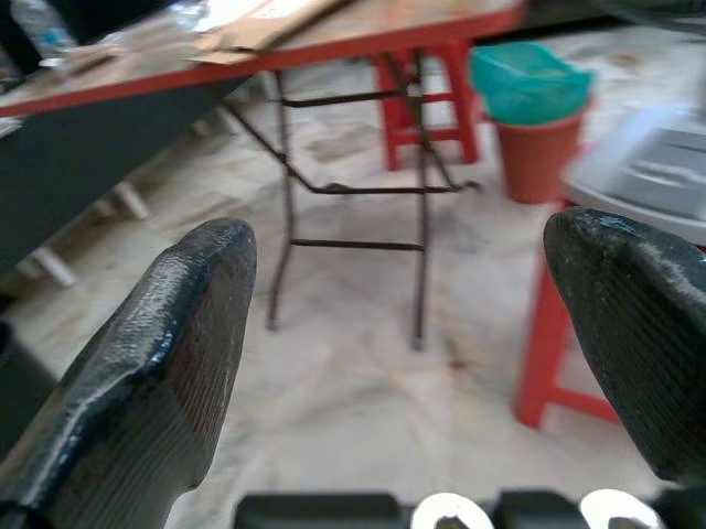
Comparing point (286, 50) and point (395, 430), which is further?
point (395, 430)

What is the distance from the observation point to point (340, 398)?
3.252 feet

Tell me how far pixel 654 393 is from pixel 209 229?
0.256 ft

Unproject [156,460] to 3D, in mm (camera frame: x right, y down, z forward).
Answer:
(-27, 27, 61)

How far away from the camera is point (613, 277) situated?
7.4 centimetres

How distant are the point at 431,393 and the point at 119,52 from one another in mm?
885

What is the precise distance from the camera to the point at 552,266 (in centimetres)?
9.8

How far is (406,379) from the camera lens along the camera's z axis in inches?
38.73

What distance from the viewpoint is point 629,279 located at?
70mm

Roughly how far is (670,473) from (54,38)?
41.66 inches

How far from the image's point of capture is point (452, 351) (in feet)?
3.303

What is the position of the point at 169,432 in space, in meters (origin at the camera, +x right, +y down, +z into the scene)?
(-0.025, 0.024, 0.061)

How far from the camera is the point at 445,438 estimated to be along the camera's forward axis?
86.5cm

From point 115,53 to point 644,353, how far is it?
0.943m

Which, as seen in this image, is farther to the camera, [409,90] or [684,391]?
[409,90]

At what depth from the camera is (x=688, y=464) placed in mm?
63

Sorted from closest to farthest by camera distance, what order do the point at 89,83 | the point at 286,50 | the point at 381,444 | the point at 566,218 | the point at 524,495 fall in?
the point at 524,495, the point at 566,218, the point at 286,50, the point at 89,83, the point at 381,444

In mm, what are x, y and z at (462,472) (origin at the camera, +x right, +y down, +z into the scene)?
(206, 388, 815)

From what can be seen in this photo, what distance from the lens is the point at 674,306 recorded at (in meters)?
0.061

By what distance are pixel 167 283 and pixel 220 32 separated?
63.3 centimetres

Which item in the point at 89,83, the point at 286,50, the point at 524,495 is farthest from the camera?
the point at 89,83

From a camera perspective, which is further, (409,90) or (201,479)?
(409,90)

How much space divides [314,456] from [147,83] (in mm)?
731
